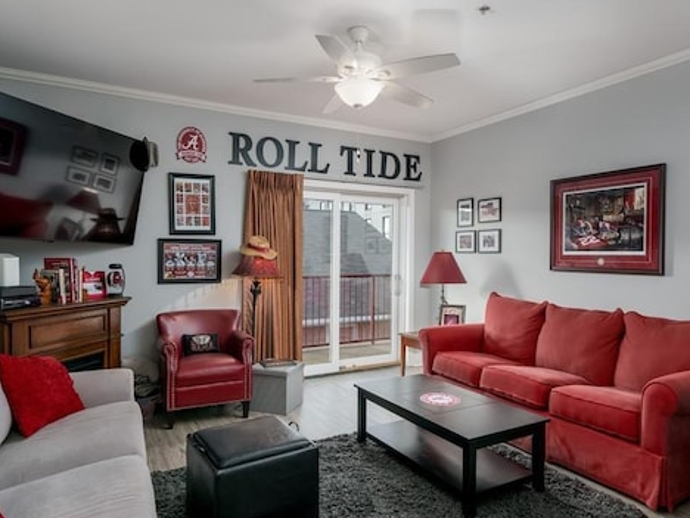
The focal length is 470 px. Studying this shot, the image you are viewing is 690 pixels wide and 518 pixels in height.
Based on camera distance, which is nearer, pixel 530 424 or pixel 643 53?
pixel 530 424

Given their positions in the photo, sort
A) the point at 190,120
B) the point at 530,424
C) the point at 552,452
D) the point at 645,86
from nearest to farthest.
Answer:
the point at 530,424 → the point at 552,452 → the point at 645,86 → the point at 190,120

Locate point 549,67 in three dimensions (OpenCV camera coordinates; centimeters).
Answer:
(149, -140, 342)

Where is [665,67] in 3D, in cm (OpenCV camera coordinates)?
(226, -135, 328)

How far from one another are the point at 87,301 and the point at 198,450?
1821 mm

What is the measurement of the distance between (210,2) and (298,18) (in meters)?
0.49

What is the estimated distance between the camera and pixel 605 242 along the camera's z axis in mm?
3687

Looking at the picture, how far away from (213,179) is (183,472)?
261cm

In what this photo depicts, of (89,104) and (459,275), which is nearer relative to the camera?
(89,104)

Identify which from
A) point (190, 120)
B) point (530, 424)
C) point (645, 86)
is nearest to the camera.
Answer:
point (530, 424)

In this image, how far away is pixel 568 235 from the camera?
3978mm

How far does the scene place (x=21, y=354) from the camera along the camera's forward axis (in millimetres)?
2878

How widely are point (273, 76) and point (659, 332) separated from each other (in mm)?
3290

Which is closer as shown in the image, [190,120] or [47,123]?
[47,123]

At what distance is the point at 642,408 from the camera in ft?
8.03

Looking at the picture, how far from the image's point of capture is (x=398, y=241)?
563 cm

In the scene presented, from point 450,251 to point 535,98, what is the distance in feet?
6.05

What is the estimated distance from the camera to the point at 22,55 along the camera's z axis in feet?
10.9

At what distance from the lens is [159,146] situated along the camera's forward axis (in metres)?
4.19

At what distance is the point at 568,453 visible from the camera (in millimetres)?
2796

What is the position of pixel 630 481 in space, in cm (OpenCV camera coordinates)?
(153, 119, 247)

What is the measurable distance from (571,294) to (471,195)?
5.11ft

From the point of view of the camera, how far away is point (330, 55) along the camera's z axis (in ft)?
8.34
